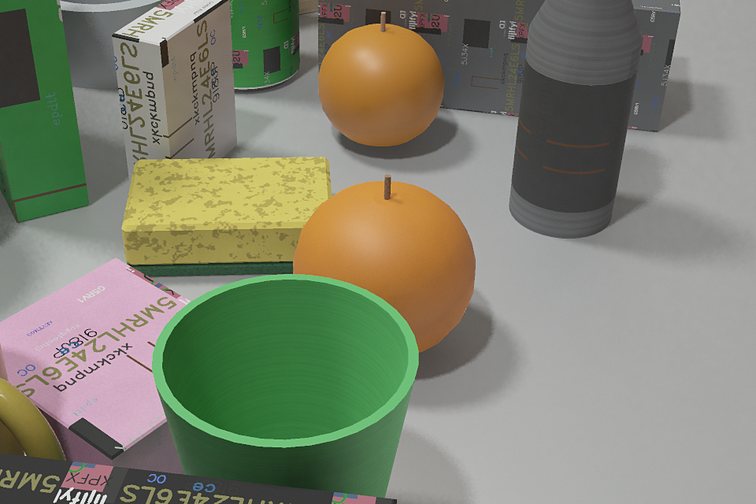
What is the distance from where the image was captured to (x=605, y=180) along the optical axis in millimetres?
522

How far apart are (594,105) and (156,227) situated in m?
0.20

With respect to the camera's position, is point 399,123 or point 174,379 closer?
point 174,379

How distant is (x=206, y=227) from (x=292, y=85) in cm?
19.6

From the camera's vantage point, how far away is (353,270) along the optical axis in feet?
1.37

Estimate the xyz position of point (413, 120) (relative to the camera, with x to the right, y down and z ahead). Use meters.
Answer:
(0.019, -0.068, 0.575)

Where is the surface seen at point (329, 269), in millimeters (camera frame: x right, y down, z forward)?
(-18, 7, 422)

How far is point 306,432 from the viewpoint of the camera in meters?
0.39

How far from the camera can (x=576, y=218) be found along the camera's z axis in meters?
0.53

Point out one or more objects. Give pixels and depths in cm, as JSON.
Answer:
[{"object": "sponge", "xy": [220, 214], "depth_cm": 49.5}]

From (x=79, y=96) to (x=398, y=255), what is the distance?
11.96 inches

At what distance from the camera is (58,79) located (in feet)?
1.66

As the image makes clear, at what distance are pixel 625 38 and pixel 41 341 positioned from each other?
0.902ft

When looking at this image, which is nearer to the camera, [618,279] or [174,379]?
[174,379]

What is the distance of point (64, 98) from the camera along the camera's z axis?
0.51 m

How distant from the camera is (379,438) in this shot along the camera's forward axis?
0.32 metres

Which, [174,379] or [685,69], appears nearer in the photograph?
[174,379]

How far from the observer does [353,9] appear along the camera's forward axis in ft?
2.03
